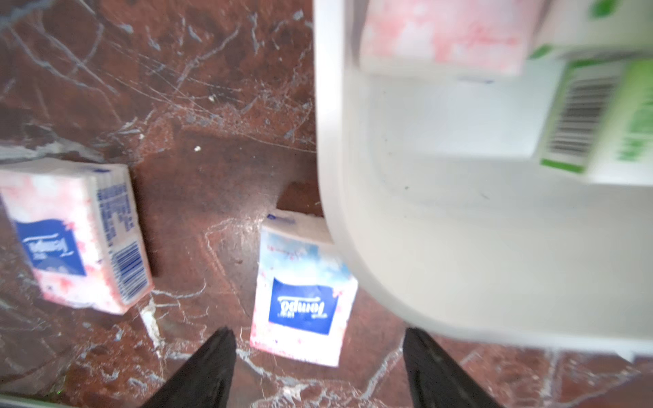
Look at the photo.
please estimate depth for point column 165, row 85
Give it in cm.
11.3 cm
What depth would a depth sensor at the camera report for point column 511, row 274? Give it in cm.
8.5 cm
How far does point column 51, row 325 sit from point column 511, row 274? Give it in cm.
30.2 cm
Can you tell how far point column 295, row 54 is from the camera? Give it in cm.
10.4 cm
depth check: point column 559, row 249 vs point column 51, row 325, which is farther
Point column 51, row 325
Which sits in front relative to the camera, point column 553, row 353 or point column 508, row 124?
Point column 508, row 124
